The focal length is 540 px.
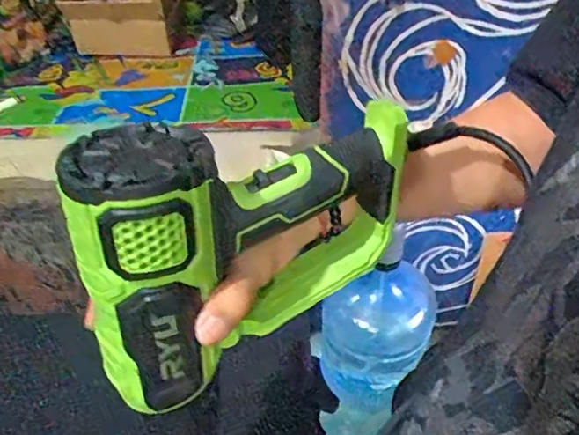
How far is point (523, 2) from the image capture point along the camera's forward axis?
2.979ft

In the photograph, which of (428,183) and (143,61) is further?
(143,61)

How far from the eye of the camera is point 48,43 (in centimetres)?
153.6

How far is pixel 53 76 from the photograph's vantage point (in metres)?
1.449

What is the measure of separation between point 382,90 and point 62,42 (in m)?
0.989

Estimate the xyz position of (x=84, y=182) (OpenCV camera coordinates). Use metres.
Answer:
(-0.093, -0.016, 0.242)

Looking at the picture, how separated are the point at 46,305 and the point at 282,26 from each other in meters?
1.013

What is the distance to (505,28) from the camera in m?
0.951

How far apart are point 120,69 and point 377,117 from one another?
133.4 centimetres

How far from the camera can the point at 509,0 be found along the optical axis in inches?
35.82

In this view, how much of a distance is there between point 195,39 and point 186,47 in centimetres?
6.4

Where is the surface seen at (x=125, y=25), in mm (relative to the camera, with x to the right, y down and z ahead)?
(-466, -546, 1527)

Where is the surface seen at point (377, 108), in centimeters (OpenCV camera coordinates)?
(5.3, -6.5, 32.4)

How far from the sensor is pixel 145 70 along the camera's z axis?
4.864ft

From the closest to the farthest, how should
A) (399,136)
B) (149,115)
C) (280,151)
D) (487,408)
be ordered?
1. (487,408)
2. (399,136)
3. (280,151)
4. (149,115)

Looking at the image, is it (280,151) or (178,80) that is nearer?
(280,151)

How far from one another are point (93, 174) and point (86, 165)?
1.2cm

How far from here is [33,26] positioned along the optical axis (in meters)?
1.493

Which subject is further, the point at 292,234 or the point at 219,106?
the point at 219,106

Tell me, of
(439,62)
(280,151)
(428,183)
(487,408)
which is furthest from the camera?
(280,151)

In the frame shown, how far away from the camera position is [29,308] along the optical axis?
1367 millimetres

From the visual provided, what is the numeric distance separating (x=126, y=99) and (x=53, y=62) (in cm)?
30.9

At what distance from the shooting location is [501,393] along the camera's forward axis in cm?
25.1
